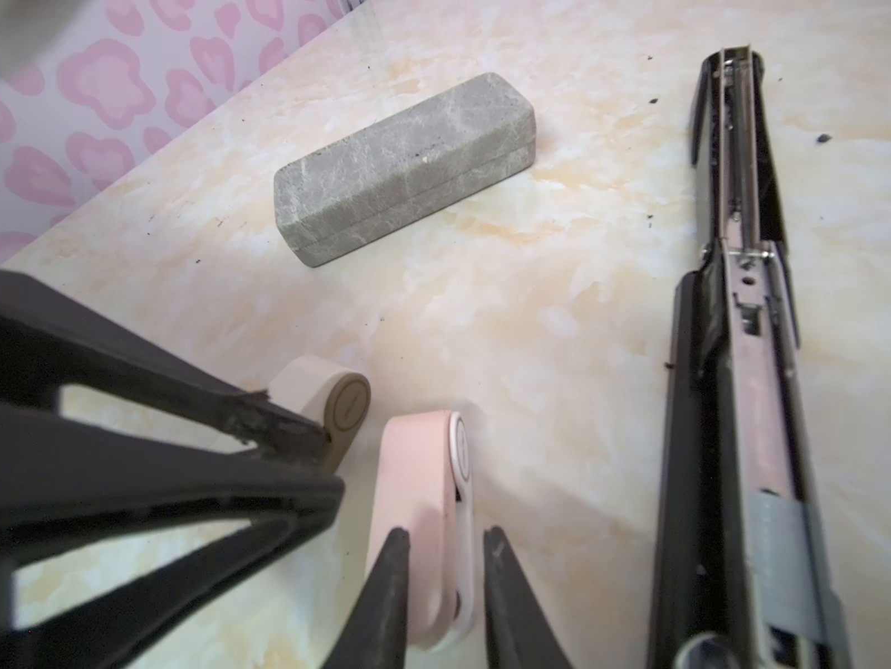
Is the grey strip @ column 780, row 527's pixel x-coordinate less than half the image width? no
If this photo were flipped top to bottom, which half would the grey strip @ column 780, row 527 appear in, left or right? right
